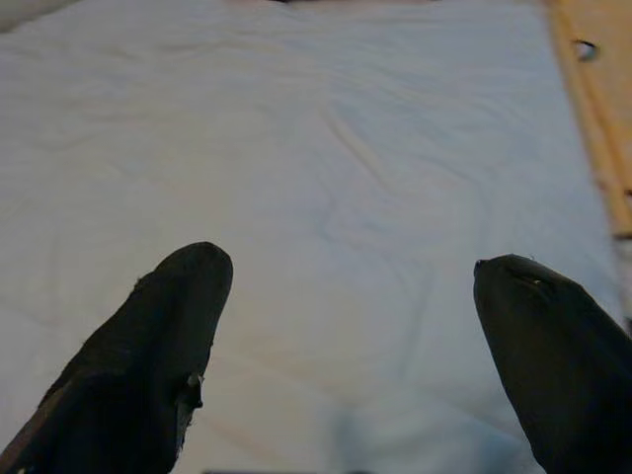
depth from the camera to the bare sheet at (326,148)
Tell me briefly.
Depth: 0.403 meters.
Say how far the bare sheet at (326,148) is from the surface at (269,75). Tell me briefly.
Close to 0.190 meters.
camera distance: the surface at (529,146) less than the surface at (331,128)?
yes
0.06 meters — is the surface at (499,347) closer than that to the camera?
no
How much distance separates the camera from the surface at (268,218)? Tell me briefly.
Depth: 0.354 meters.
